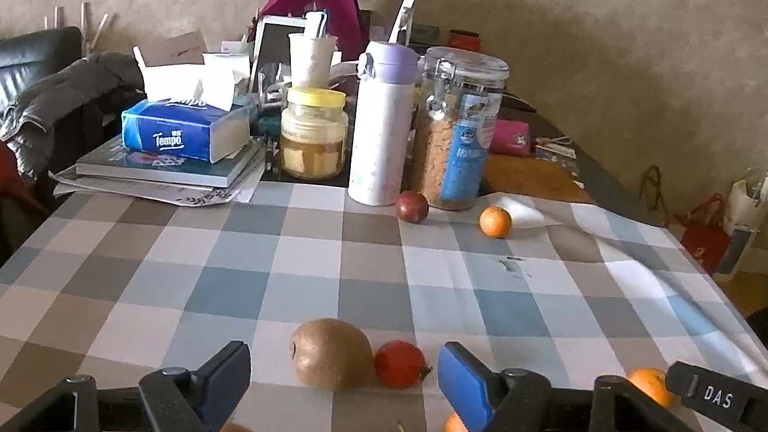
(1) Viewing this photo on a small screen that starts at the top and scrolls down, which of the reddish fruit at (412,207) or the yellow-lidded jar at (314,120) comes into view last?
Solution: The reddish fruit
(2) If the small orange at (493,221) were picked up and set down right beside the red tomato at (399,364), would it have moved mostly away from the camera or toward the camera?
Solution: Toward the camera
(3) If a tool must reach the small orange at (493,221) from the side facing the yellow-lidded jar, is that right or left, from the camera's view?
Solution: Left
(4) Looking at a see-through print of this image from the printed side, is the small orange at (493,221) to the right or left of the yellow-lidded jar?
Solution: Right
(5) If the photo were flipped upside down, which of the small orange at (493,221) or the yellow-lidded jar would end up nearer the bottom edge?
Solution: The yellow-lidded jar
